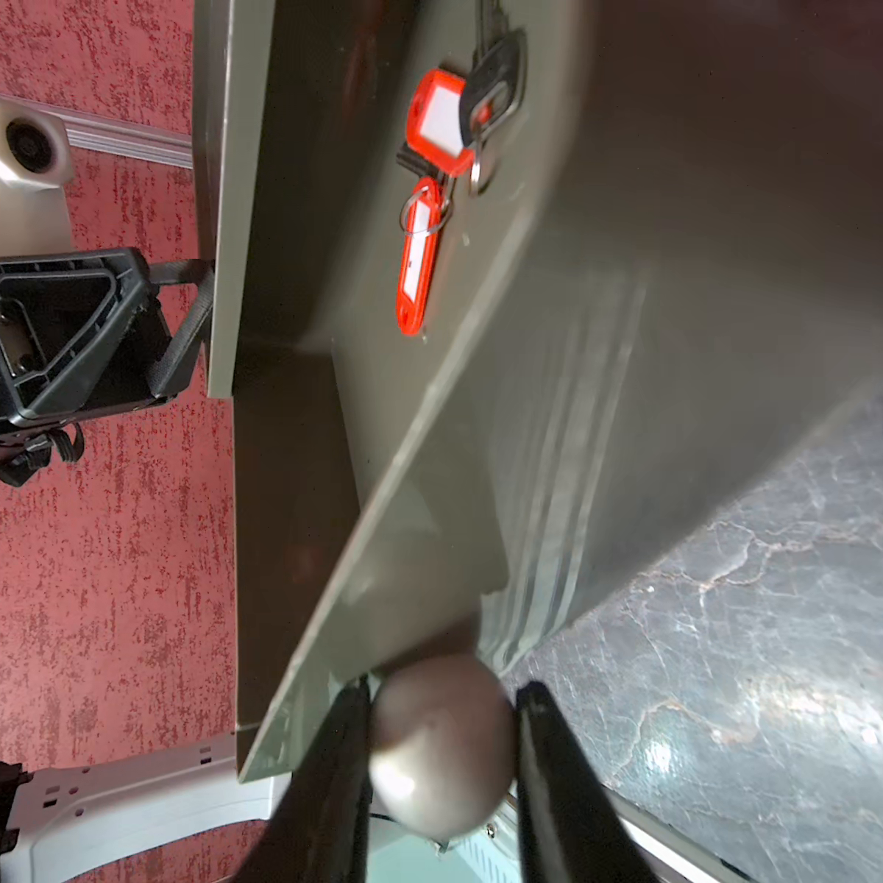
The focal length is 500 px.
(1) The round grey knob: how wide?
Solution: 2.4 cm
